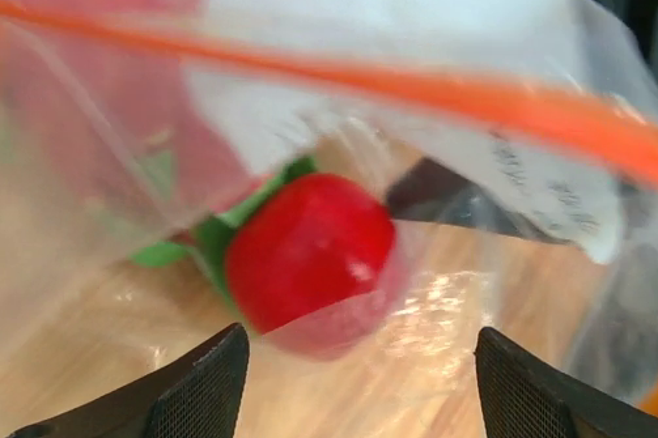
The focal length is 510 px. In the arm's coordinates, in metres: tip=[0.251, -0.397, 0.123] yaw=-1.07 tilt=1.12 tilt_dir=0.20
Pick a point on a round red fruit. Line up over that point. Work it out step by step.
Round red fruit: pixel (310, 267)
Where the gripper would land: (268, 346)
Offset right in the image ≈ 0.007 m
Offset up in the image ≈ 0.030 m
Image right, in the arm's axes = (cos(yaw), sin(yaw)) = (cos(-1.07), sin(-1.07)) = (0.480, -0.877)
Image up, in the arm's axes = (-sin(yaw), cos(yaw)) = (0.877, 0.480)
Move = offset right * image right + offset up * image up = 0.007 * (0.480, -0.877) + 0.030 * (0.877, 0.480) = (0.030, 0.008) m
Target = tip + move = (0.251, -0.397) + (0.030, 0.008) = (0.281, -0.389) m
Length of the move = sqrt(0.030^2 + 0.008^2) = 0.031 m
Lined up before moving (within 0.02 m)? 0.031 >= 0.02, so no
